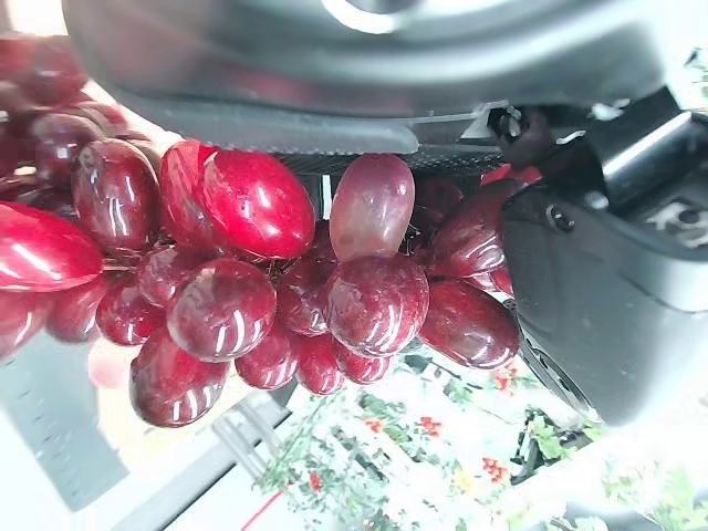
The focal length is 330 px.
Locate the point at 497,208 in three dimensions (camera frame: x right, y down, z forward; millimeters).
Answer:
(28, -15, 74)

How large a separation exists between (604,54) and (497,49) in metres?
0.02

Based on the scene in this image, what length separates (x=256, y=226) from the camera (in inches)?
2.69

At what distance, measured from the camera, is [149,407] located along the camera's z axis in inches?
3.14

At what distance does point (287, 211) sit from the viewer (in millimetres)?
70

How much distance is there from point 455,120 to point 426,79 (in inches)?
0.63

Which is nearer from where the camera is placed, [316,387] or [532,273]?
[532,273]

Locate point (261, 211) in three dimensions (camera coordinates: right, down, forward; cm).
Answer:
(-2.2, -1.3, 6.7)

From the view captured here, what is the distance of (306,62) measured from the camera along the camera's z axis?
4.5 cm

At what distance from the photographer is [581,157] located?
63 mm

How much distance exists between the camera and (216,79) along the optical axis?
0.153 feet

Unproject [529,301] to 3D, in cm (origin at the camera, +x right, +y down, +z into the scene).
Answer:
(3.4, 0.5, 7.1)

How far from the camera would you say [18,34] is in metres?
0.09

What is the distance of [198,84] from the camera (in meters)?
0.05

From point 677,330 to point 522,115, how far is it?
1.96 inches

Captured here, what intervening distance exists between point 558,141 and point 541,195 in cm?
1.8

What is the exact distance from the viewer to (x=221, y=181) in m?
0.07

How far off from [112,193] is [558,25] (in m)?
0.09

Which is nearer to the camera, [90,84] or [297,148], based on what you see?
[297,148]

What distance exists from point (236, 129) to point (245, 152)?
13 mm
